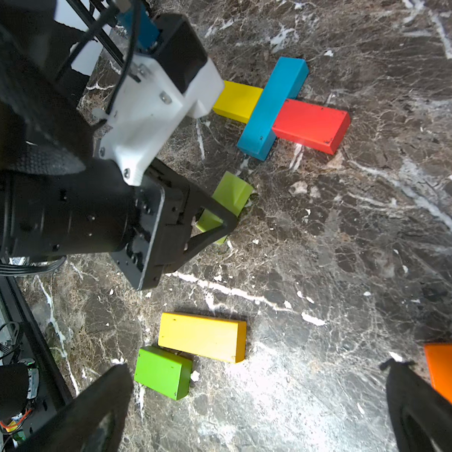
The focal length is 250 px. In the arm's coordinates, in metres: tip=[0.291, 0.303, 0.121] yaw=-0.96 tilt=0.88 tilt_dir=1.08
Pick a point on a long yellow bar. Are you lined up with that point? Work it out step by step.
Long yellow bar: pixel (213, 338)
Spot straight below the gripper: (325, 346)
Gap right in the image ~ -0.092 m
Gap up in the image ~ 0.002 m
Image right, in the arm's axes = (cos(yaw), sin(yaw)) = (cos(-0.96), sin(-0.96)) = (0.574, -0.819)
Image up, in the arm's axes = (-sin(yaw), cos(yaw)) = (0.819, 0.574)
Move = gap right * image right + gap up * image up = -0.092 * (0.574, -0.819) + 0.002 * (0.819, 0.574) = (-0.051, 0.076) m
Goal = tip + move = (0.291, 0.303) + (-0.051, 0.076) = (0.240, 0.379) m
Distance to move = sqrt((-0.051)**2 + 0.076**2) = 0.092 m
Lined up (within 0.02 m)? 0.092 >= 0.02, so no
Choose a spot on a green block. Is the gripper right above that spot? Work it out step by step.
Green block: pixel (162, 372)
Spot straight below the gripper: (325, 346)
Gap right in the image ~ -0.151 m
Gap up in the image ~ -0.029 m
Image right, in the arm's axes = (cos(yaw), sin(yaw)) = (cos(-0.96), sin(-0.96)) = (0.574, -0.819)
Image up, in the arm's axes = (-sin(yaw), cos(yaw)) = (0.819, 0.574)
Move = gap right * image right + gap up * image up = -0.151 * (0.574, -0.819) + (-0.029) * (0.819, 0.574) = (-0.110, 0.107) m
Goal = tip + move = (0.291, 0.303) + (-0.110, 0.107) = (0.181, 0.410) m
Distance to move = sqrt((-0.110)**2 + 0.107**2) = 0.153 m
Lined up (within 0.02 m)? 0.153 >= 0.02, so no
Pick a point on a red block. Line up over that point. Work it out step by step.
Red block: pixel (313, 126)
Spot straight below the gripper: (325, 346)
Gap right in the image ~ 0.008 m (measured parallel to the ground, though from here the point appears left of the landing spot)
Gap up in the image ~ 0.161 m
Image right, in the arm's axes = (cos(yaw), sin(yaw)) = (cos(-0.96), sin(-0.96)) = (0.574, -0.819)
Image up, in the arm's axes = (-sin(yaw), cos(yaw)) = (0.819, 0.574)
Move = gap right * image right + gap up * image up = 0.008 * (0.574, -0.819) + 0.161 * (0.819, 0.574) = (0.136, 0.086) m
Goal = tip + move = (0.291, 0.303) + (0.136, 0.086) = (0.427, 0.389) m
Distance to move = sqrt(0.136**2 + 0.086**2) = 0.161 m
Lined up before the move (within 0.02 m)? 0.161 >= 0.02, so no
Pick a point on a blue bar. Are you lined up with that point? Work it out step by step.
Blue bar: pixel (290, 71)
Spot straight below the gripper: (325, 346)
Gap right in the image ~ -0.008 m
Gap up in the image ~ 0.220 m
Image right, in the arm's axes = (cos(yaw), sin(yaw)) = (cos(-0.96), sin(-0.96)) = (0.574, -0.819)
Image up, in the arm's axes = (-sin(yaw), cos(yaw)) = (0.819, 0.574)
Move = gap right * image right + gap up * image up = -0.008 * (0.574, -0.819) + 0.220 * (0.819, 0.574) = (0.176, 0.133) m
Goal = tip + move = (0.291, 0.303) + (0.176, 0.133) = (0.467, 0.436) m
Distance to move = sqrt(0.176**2 + 0.133**2) = 0.221 m
Lined up (within 0.02 m)? 0.221 >= 0.02, so no
